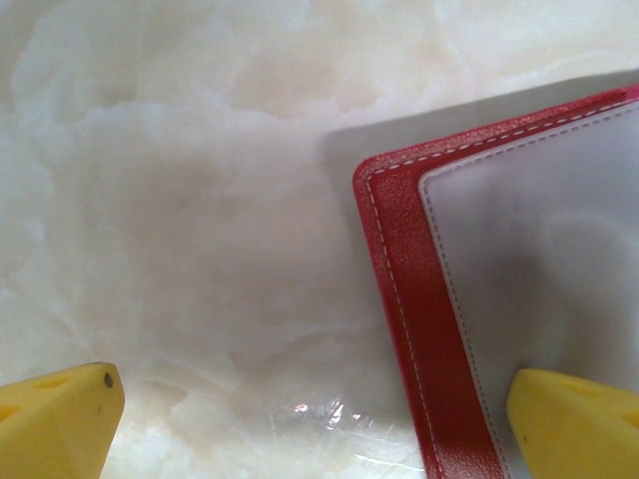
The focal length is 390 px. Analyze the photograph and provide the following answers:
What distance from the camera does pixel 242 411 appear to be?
10.5 centimetres

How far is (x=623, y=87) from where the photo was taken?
85 mm

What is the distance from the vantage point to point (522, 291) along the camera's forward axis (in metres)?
0.088

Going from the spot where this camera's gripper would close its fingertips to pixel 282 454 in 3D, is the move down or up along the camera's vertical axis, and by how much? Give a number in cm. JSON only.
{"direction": "down", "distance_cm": 2.3}

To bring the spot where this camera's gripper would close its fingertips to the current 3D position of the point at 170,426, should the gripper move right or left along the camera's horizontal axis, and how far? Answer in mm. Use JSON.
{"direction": "left", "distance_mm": 40}

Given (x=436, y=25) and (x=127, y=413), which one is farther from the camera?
(x=127, y=413)

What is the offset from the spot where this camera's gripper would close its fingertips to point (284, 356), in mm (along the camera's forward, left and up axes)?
(8, 8, 5)

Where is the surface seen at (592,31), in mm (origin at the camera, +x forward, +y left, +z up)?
(84, -61, 46)

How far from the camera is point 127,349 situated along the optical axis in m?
0.106

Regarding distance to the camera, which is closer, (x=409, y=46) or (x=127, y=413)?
(x=409, y=46)

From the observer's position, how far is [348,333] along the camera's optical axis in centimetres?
9.9

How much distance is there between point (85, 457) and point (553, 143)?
0.119m

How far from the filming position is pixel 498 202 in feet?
0.280

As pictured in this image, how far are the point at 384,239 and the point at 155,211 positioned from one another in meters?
0.058

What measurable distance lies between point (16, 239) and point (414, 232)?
0.343ft

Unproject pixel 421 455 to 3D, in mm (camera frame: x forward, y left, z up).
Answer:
(101, -28, -55)

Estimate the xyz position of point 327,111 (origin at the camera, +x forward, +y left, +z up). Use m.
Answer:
(0.092, -0.004, 0.031)

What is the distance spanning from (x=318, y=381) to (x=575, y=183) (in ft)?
0.248

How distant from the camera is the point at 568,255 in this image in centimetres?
8.5

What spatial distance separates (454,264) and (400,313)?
1.7cm

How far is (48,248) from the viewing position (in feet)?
0.343

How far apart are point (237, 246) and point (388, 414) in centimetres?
5.8

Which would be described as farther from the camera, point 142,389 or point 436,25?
point 142,389

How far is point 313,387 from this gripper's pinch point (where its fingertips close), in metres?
0.009

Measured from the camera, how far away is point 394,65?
8.9 cm
